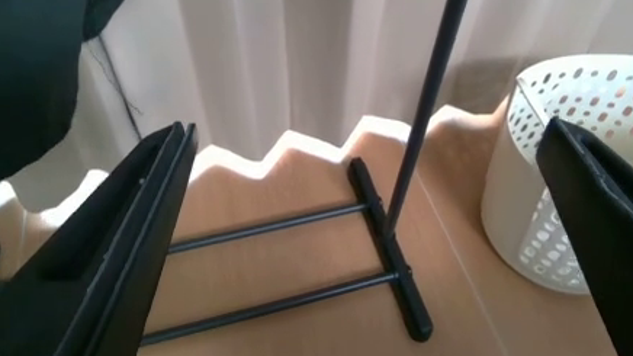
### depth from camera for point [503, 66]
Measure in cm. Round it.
110

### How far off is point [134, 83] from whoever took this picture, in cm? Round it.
82

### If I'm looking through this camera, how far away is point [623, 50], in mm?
1184

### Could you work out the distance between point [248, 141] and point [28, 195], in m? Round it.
0.45

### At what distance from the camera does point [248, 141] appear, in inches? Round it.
41

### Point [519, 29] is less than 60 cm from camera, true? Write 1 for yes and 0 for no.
0

